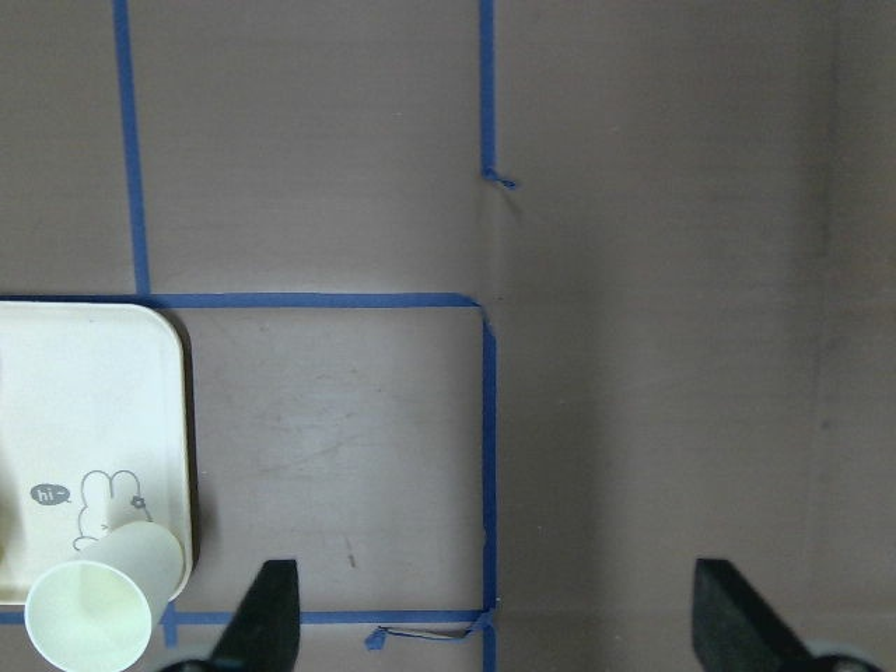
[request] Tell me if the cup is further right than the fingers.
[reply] No.
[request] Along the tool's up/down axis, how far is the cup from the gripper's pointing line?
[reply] Down by 132 millimetres.
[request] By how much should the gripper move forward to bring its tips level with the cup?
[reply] About 217 millimetres.
